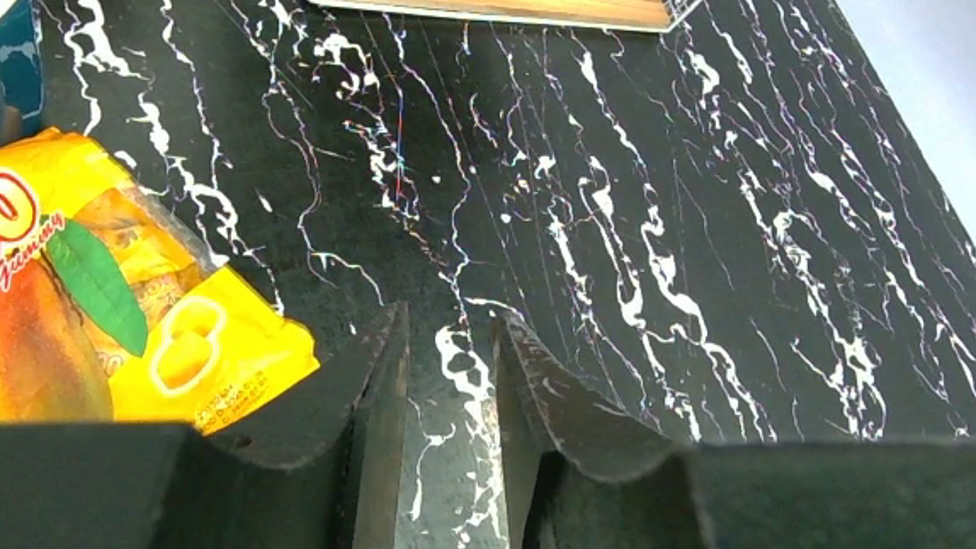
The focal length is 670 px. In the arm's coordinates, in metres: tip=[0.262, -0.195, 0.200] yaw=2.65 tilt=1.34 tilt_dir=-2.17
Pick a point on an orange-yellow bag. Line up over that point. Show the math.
Orange-yellow bag: at (73, 303)
Spot straight below the gripper: (284, 444)
Offset right in the image ≈ -0.091 m
Offset up in the image ≈ 0.032 m
Image right, in the arm's axes = (cos(yaw), sin(yaw)) = (cos(2.65), sin(2.65)) = (-0.882, 0.472)
Image up, in the arm's axes = (-sin(yaw), cos(yaw)) = (-0.472, -0.882)
Move = offset right × image right + offset up × image up = -0.091 × (-0.882, 0.472) + 0.032 × (-0.472, -0.882) = (0.065, -0.071) m
Target = tip + move = (0.262, -0.195) + (0.065, -0.071) = (0.327, -0.266) m
Length of the move = √(0.065² + (-0.071)²) = 0.096 m
Already lined up (within 0.02 m)? 0.096 ≥ 0.02, so no
